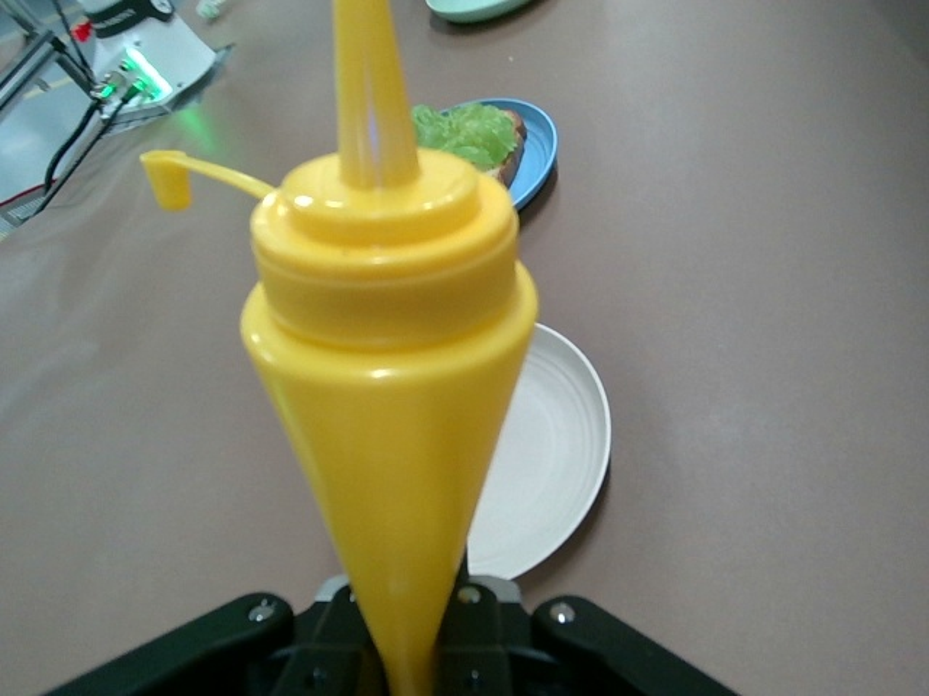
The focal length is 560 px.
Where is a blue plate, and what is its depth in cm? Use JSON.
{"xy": [540, 151], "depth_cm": 54.3}
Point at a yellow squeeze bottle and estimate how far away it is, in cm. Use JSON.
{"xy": [388, 318], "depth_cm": 7.7}
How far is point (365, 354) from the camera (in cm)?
7.9
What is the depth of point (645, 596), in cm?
30.7
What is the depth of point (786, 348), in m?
0.36
